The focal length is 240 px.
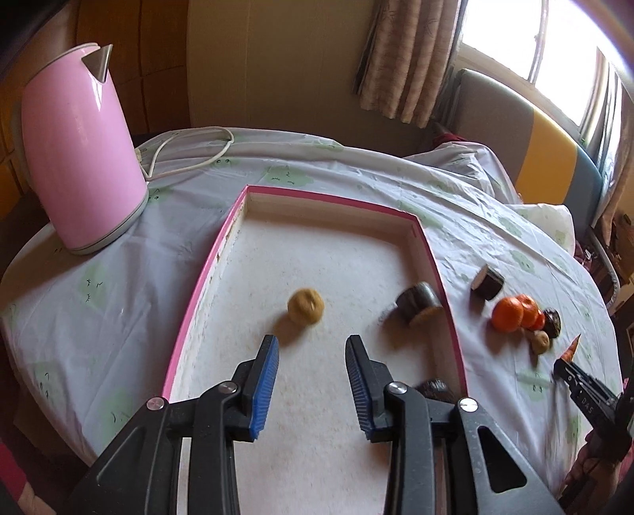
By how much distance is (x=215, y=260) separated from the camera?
177 mm

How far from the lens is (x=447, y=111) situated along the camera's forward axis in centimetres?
78.5

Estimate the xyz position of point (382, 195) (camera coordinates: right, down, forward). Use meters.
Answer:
(0.096, -0.109, 0.309)

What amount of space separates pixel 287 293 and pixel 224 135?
0.37 meters

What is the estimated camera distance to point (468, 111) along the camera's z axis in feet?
2.16

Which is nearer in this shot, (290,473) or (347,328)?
(290,473)

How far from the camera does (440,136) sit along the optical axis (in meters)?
0.71

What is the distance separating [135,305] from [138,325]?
0.069 feet

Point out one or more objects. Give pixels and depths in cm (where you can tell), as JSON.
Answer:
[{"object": "pink-rimmed tray", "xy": [206, 277], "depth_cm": 16.4}, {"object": "pink kettle", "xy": [79, 147]}, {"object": "white cord", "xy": [212, 159]}, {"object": "tan longan", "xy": [305, 306], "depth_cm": 16.3}]

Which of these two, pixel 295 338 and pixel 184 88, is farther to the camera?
pixel 184 88

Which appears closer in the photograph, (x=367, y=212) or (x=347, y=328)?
(x=347, y=328)

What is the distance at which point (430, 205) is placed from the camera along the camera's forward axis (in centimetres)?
32.0

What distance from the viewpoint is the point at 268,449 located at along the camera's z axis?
119 mm

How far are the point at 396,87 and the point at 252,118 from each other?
834mm

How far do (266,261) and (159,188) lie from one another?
0.711 ft

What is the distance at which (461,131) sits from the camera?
0.73m

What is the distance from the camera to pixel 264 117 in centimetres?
114.2

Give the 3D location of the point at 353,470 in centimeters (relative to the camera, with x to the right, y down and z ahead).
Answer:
(2.6, 12.2, 11.6)
